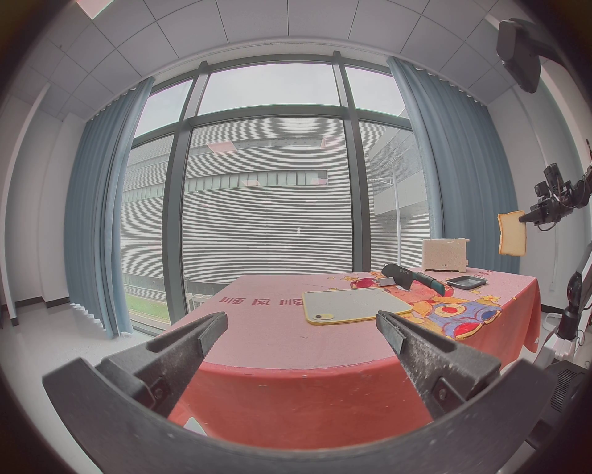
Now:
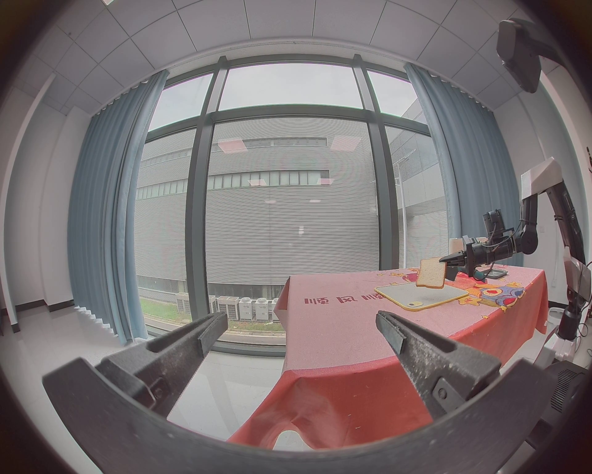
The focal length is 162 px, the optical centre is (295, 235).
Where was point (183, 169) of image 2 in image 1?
[163, 174]
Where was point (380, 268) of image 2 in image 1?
[352, 270]
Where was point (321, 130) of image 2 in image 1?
[293, 130]
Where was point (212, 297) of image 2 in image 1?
[189, 295]
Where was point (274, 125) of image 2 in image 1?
[248, 128]
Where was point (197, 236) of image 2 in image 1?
[173, 237]
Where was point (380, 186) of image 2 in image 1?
[353, 185]
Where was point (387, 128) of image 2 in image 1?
[364, 124]
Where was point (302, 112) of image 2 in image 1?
[274, 113]
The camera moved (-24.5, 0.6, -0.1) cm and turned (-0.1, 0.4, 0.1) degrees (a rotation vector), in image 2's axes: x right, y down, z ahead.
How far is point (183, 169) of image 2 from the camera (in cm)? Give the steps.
Same point in image 1: (163, 174)
Lens distortion: too large to triangulate
Depth by eye ≈ 115.8 cm
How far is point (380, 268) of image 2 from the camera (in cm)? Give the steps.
Same point in image 1: (352, 270)
Lens distortion: too large to triangulate
Depth by eye ≈ 121.0 cm
